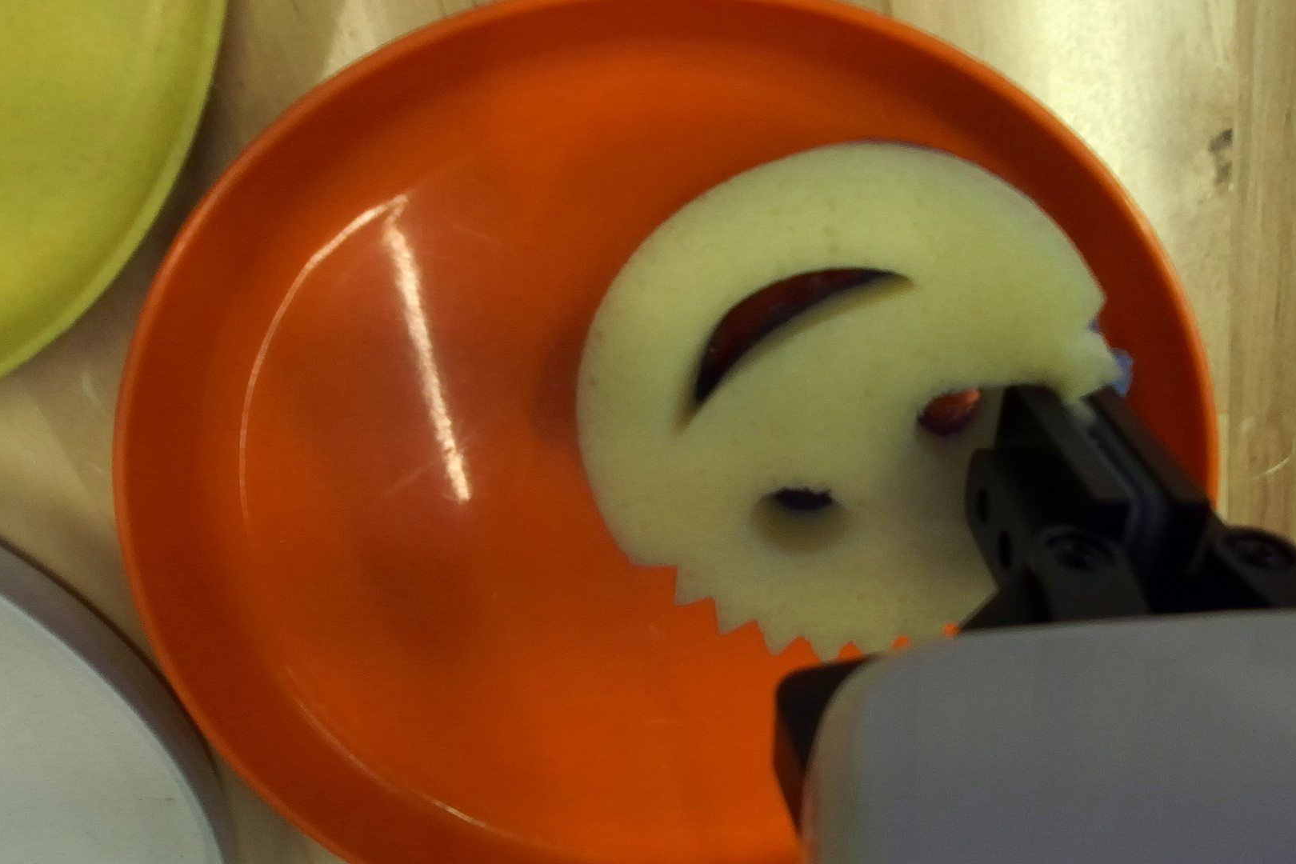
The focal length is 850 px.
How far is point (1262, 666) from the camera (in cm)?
7.4
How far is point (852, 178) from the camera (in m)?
0.134
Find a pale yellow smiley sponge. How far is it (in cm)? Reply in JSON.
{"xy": [858, 336], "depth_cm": 14.4}
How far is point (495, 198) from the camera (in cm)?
18.4
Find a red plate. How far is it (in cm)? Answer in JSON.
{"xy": [346, 594], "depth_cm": 22.0}
